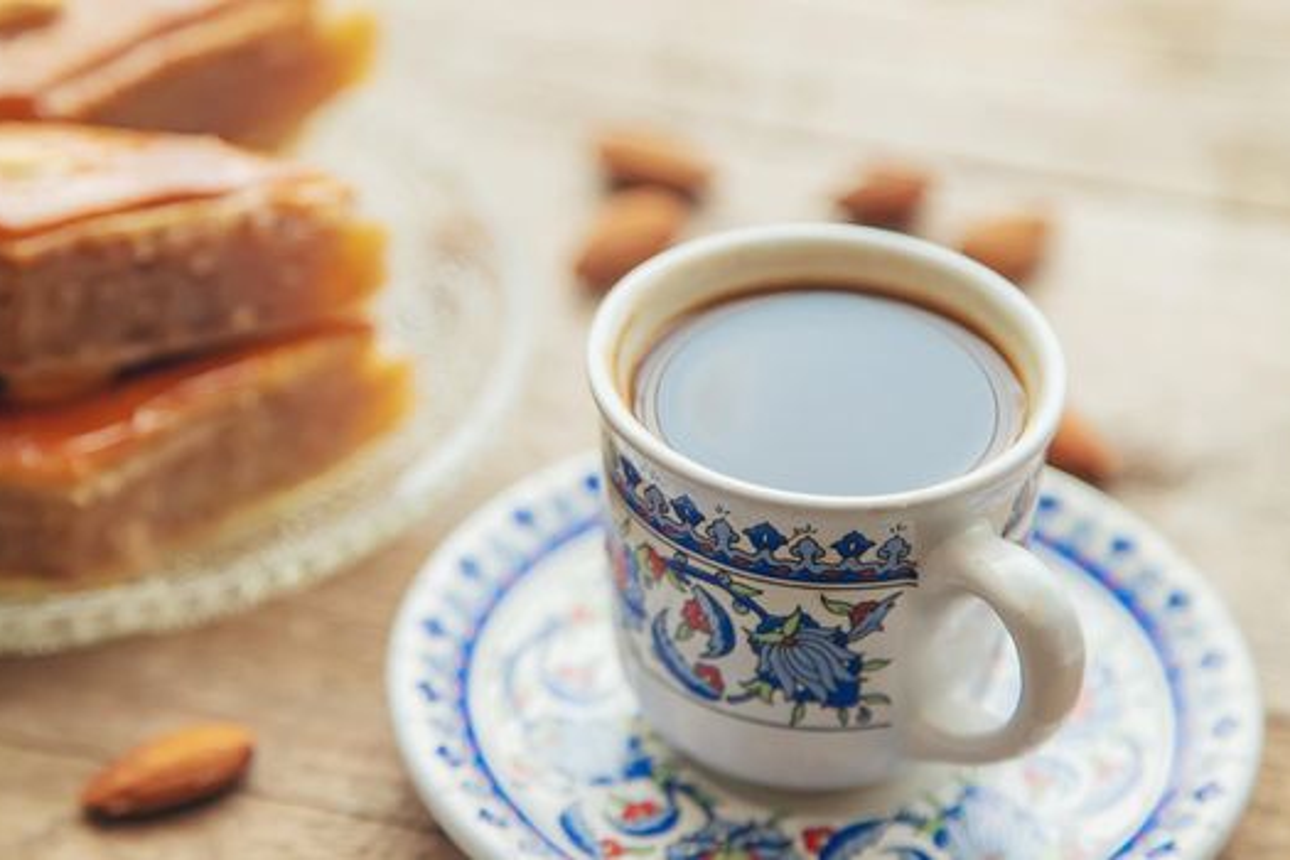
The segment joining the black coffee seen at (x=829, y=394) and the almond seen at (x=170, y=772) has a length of 10.6 centimetres.
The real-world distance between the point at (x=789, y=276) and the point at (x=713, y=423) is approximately 3.3 centimetres.
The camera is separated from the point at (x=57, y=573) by 44.7 centimetres.
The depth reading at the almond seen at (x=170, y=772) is 40.5 centimetres.
